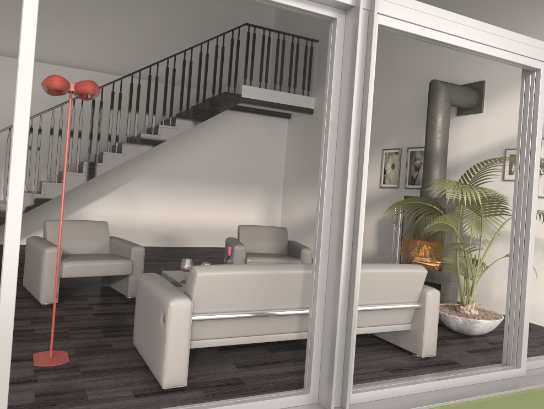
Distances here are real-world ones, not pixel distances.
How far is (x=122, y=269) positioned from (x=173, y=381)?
7.03 ft

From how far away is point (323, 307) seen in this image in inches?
108

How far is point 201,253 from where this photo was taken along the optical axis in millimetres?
8597

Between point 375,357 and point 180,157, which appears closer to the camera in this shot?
point 375,357

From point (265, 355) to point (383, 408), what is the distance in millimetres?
1034

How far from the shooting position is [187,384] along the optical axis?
116 inches

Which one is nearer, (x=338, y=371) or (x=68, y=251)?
(x=338, y=371)

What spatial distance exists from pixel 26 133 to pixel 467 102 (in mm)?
5161

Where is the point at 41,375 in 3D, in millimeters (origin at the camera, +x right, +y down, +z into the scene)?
(-1362, 1003, 2921)

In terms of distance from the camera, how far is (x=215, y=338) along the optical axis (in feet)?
9.99

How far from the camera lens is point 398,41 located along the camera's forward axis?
7177mm

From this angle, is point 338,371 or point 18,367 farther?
point 18,367

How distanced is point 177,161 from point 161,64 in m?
2.23

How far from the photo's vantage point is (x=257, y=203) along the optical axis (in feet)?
32.5

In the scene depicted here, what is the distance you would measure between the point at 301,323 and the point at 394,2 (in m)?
2.08

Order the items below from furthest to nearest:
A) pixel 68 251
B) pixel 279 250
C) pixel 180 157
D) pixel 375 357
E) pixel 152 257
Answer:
1. pixel 180 157
2. pixel 152 257
3. pixel 279 250
4. pixel 68 251
5. pixel 375 357

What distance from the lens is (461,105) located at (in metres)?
5.81

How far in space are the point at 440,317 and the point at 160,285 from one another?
9.06 feet

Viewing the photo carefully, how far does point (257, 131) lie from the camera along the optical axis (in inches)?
386

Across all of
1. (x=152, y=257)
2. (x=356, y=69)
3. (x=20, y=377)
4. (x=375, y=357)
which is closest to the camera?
(x=356, y=69)

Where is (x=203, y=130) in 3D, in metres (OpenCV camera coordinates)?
(-1.32, -1.41, 9.29)

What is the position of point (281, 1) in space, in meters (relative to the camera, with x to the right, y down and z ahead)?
(0.05, -1.06, 2.52)

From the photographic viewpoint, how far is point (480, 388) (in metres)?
3.16
